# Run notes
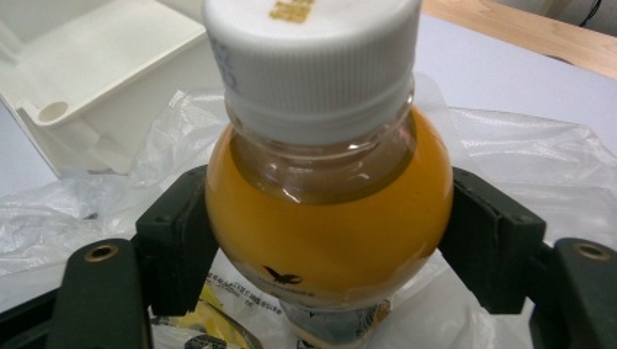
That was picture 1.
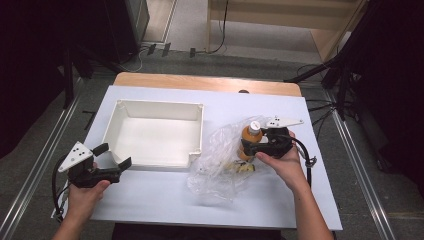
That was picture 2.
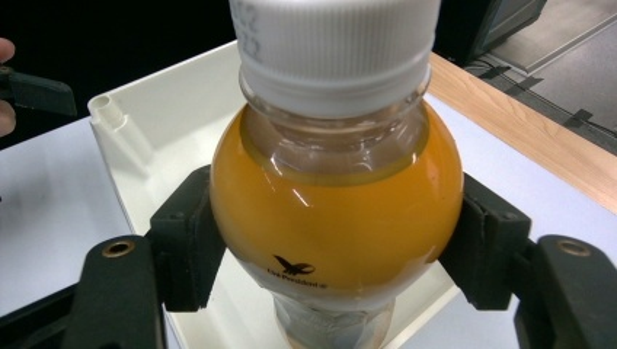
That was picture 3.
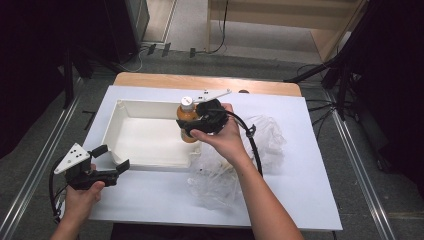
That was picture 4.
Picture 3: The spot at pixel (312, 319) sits 9.7 centimetres from the camera.
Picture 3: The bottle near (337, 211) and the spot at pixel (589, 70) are 198.2 centimetres apart.
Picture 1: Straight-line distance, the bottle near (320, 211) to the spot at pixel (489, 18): 39.1 centimetres.
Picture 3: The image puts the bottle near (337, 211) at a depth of 6.2 centimetres.
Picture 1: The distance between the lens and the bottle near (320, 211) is 6.4 centimetres.
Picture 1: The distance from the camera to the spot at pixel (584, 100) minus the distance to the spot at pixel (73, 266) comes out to 17.9 centimetres.
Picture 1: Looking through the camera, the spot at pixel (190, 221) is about 7.4 centimetres away.
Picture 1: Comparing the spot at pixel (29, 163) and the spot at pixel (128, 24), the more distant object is the spot at pixel (128, 24).
